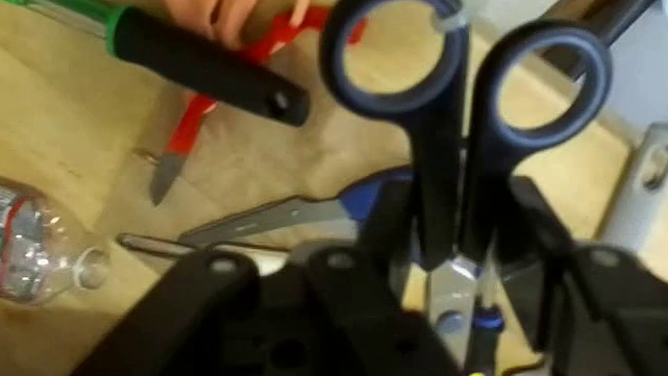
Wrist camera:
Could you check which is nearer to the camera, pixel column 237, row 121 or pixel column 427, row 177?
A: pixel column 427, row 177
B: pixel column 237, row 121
A
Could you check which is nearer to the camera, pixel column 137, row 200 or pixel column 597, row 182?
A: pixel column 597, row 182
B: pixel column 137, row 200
A
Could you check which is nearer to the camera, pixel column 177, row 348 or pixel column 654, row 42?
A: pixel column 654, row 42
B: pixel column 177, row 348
B
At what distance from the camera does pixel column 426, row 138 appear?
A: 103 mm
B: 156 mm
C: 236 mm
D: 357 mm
B
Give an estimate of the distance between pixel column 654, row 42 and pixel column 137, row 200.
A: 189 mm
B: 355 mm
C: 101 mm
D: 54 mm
B
